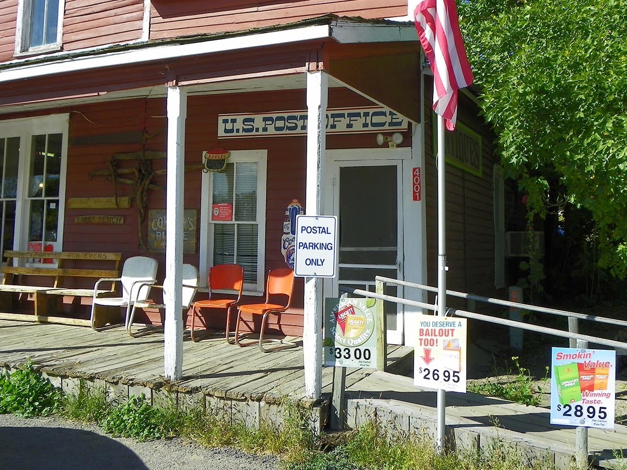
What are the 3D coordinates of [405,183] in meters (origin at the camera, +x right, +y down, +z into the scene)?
(1.10, -0.61, 6.72)

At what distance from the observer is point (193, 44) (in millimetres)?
5266

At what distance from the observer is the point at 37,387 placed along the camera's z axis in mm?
5665

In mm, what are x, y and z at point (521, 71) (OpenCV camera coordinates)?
(2158, -1692, 5750)

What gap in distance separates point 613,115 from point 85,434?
215 inches

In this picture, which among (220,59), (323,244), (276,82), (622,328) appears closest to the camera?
(323,244)

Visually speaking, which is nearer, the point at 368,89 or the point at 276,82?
the point at 368,89

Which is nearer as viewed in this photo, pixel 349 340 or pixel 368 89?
pixel 349 340

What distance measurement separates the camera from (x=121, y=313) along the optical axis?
27.9ft

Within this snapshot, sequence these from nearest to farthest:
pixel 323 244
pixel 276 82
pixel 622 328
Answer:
pixel 323 244, pixel 276 82, pixel 622 328

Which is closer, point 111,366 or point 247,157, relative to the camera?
point 111,366

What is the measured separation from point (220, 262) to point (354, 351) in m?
3.75

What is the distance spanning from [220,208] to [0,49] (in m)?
4.67

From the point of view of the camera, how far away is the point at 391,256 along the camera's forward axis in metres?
6.82

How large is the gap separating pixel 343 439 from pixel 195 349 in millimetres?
2707

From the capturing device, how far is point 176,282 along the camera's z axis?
17.5 ft

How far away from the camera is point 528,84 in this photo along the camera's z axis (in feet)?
18.4

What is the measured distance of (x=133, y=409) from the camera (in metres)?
5.08

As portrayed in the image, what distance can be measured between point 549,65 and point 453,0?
5.78ft

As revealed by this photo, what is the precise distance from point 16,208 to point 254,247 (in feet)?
14.3

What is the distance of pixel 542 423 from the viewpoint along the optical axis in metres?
4.38

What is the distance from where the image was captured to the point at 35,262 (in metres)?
9.15

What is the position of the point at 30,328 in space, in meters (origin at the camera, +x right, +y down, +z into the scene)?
(-3.89, 1.29, 8.10)
